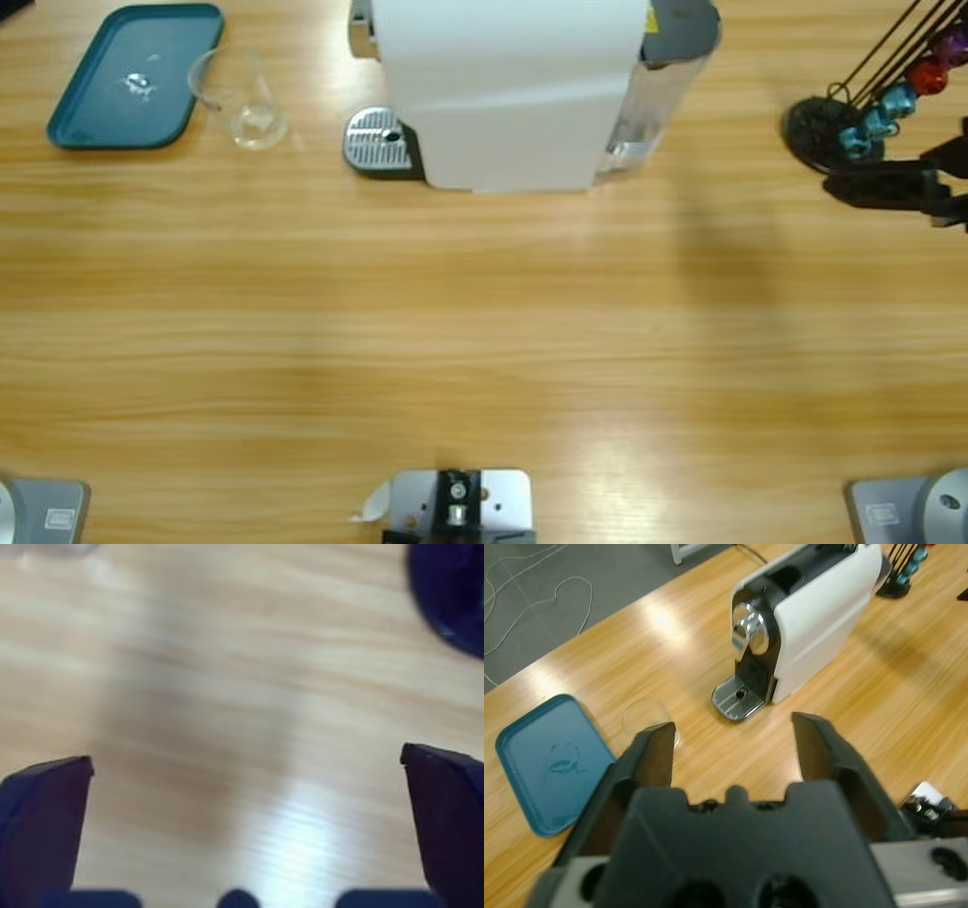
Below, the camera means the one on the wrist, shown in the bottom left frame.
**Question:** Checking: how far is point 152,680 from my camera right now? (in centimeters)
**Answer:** Estimated at 26.5 centimeters.

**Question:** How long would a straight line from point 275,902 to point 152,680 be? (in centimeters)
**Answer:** Just about 14.4 centimeters.

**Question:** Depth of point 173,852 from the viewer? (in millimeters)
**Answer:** That's 256 millimeters.

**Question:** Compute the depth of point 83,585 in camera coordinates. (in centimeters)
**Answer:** It's 27.0 centimeters away.

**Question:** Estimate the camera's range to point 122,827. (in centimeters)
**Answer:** Point 122,827 sits about 25.7 centimeters away.

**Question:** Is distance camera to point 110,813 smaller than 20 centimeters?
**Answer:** no

